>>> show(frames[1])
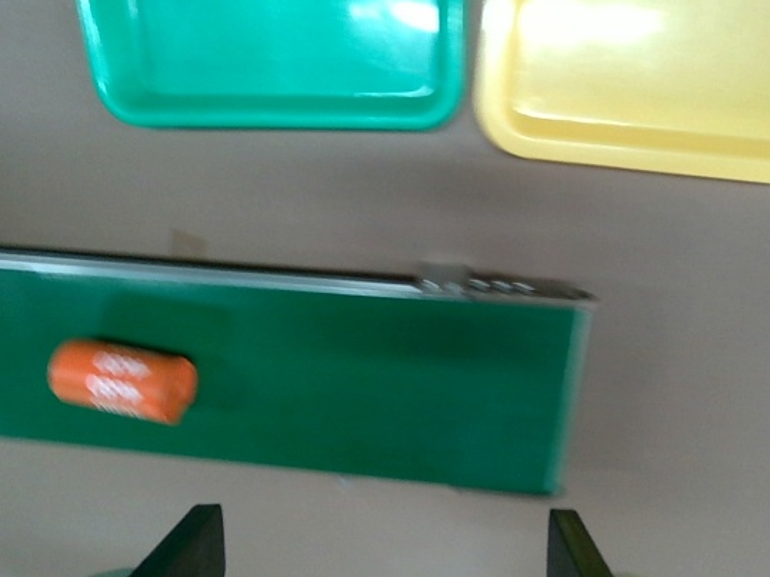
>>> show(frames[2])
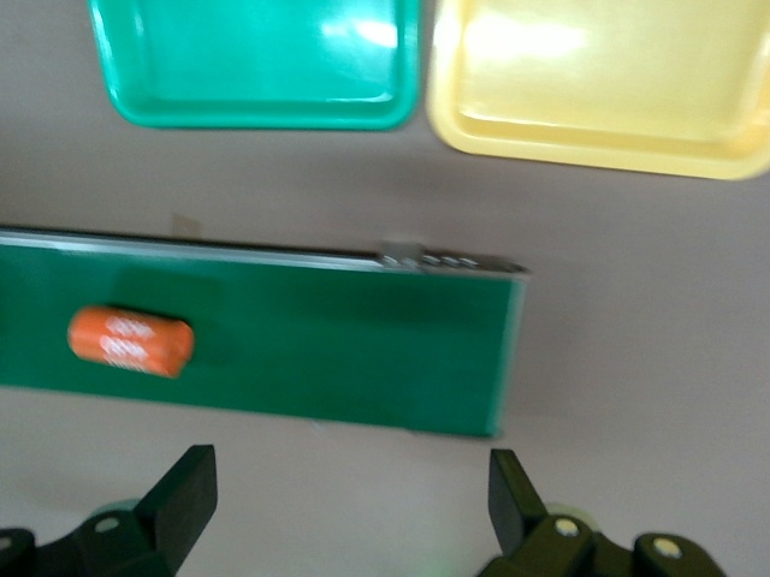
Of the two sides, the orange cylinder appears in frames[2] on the left.
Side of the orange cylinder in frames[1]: left.
